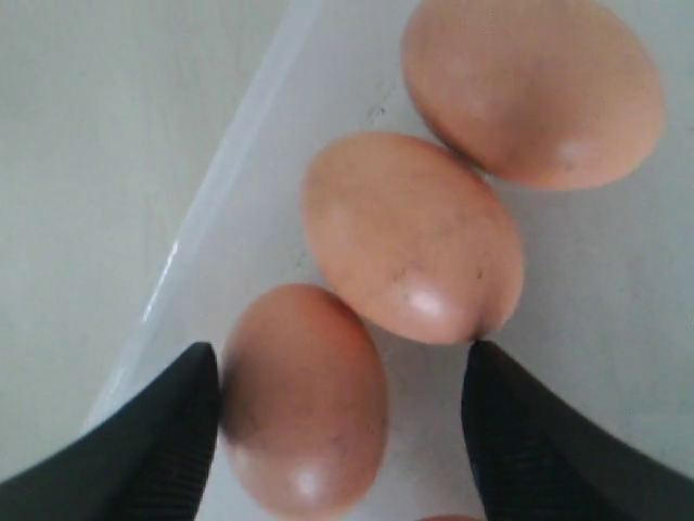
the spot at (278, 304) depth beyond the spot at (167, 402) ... 3.3 cm
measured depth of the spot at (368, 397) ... 11.4 cm
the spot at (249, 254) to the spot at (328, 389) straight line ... 7.2 cm
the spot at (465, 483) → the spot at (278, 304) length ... 7.3 cm
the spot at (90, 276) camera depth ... 19.2 cm
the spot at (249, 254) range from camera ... 17.2 cm
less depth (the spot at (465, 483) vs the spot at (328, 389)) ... the spot at (328, 389)
